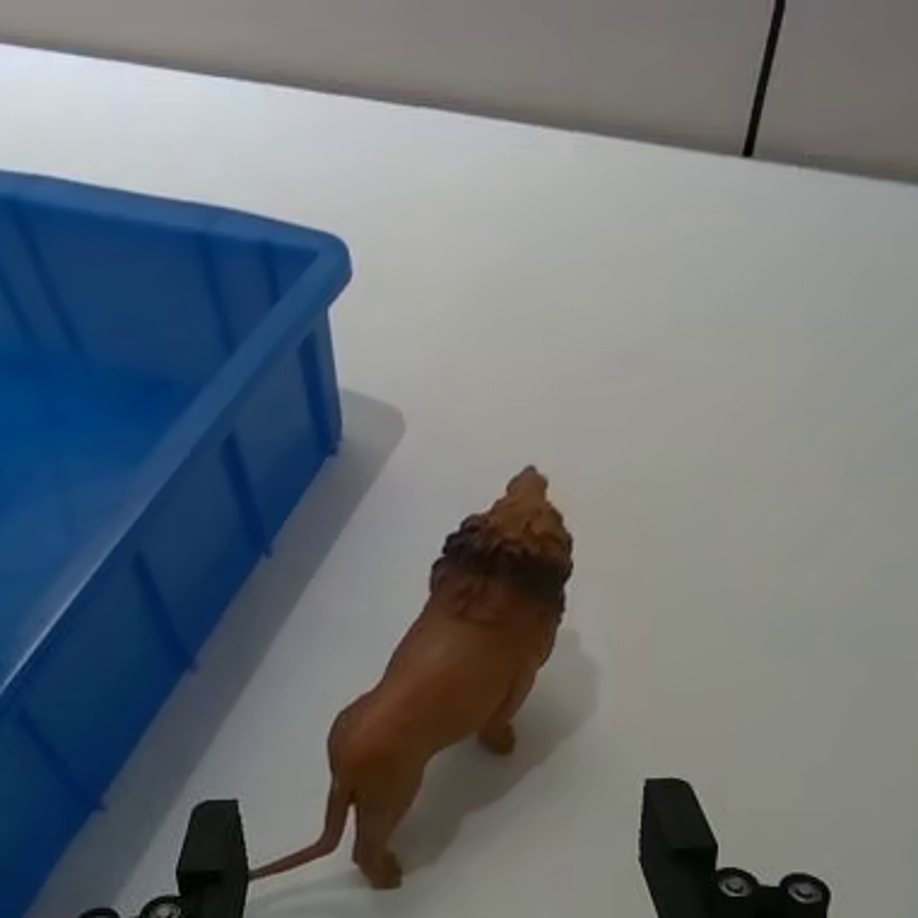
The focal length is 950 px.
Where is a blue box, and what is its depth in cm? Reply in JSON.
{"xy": [133, 203], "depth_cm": 31.2}
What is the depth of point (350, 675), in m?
0.283
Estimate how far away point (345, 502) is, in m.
0.325
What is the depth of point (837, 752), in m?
0.257
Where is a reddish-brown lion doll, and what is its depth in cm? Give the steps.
Location: (444, 678)
Edges: (352, 851), (558, 514)
Apparent size = sqrt((558 - 352)^2 + (851 - 514)^2) = 395 px
True size ≈ 9.5 cm
Depth = focal length * true size / apparent size = 950 * 9.5 / 395 = 22.8 cm
